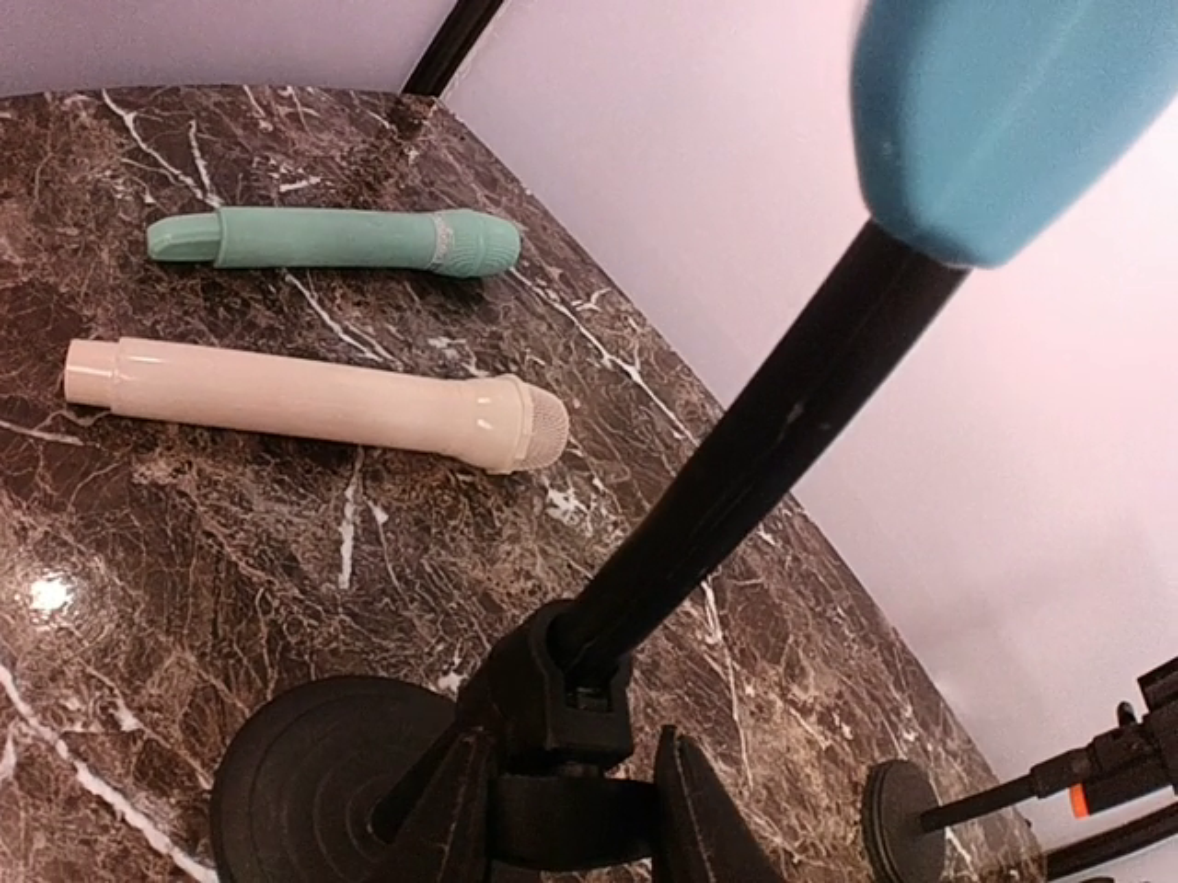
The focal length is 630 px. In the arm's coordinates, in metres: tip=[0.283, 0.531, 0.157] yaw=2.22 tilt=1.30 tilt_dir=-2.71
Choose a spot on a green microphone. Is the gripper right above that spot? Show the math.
Green microphone: pixel (464, 243)
Going straight down, the gripper lands at: (574, 763)
Offset right in the image ≈ -0.009 m
Offset up in the image ≈ 0.317 m
Image right, in the arm's axes = (cos(yaw), sin(yaw)) = (cos(2.22), sin(2.22)) = (-0.605, 0.797)
Image up, in the arm's axes = (-sin(yaw), cos(yaw)) = (-0.797, -0.605)
Move = offset right · image right + offset up · image up = -0.009 · (-0.605, 0.797) + 0.317 · (-0.797, -0.605) = (-0.247, -0.199) m
Goal = tip + move = (0.283, 0.531) + (-0.247, -0.199) = (0.036, 0.332) m
Length of the move = √((-0.247)² + (-0.199)²) = 0.317 m
Lined up (within 0.02 m)? 0.317 ≥ 0.02, so no
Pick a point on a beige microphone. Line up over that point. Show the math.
Beige microphone: pixel (497, 424)
Going straight down, the gripper lands at: (574, 763)
Offset right in the image ≈ 0.030 m (as if seen from straight overhead; perspective puts the point's pixel left of the landing spot)
Offset up in the image ≈ 0.180 m
Image right, in the arm's axes = (cos(yaw), sin(yaw)) = (cos(2.22), sin(2.22)) = (-0.605, 0.797)
Image up, in the arm's axes = (-sin(yaw), cos(yaw)) = (-0.797, -0.605)
Move = offset right · image right + offset up · image up = 0.030 · (-0.605, 0.797) + 0.180 · (-0.797, -0.605) = (-0.162, -0.085) m
Goal = tip + move = (0.283, 0.531) + (-0.162, -0.085) = (0.121, 0.446) m
Length of the move = √((-0.162)² + (-0.085)²) = 0.183 m
Lined up already (within 0.02 m)? 0.183 ≥ 0.02, so no
